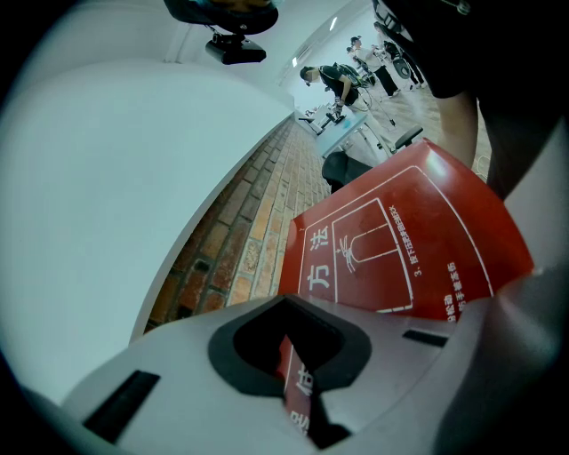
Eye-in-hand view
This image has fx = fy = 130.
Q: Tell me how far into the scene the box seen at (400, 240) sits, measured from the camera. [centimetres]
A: 7.0
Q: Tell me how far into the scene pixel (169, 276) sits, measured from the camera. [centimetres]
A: 24.0
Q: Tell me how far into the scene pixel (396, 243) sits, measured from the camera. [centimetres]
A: 8.0
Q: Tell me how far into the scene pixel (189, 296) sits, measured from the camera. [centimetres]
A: 24.8
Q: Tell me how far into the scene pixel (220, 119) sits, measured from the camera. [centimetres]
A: 41.5
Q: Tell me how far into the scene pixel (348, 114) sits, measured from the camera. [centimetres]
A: 168.8
